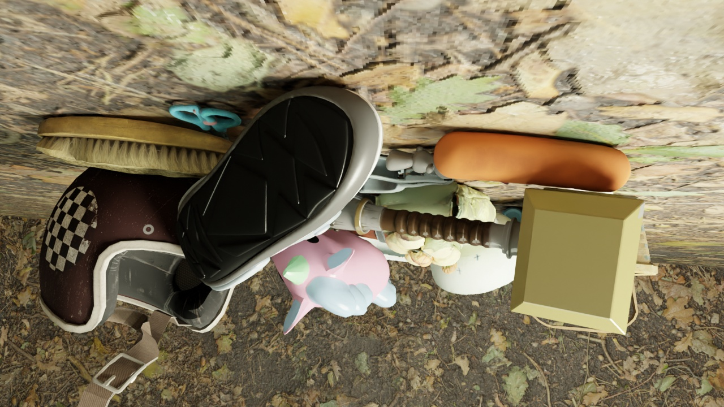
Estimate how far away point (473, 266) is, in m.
0.745
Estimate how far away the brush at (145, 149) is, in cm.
47.5
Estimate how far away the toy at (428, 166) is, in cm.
48.0
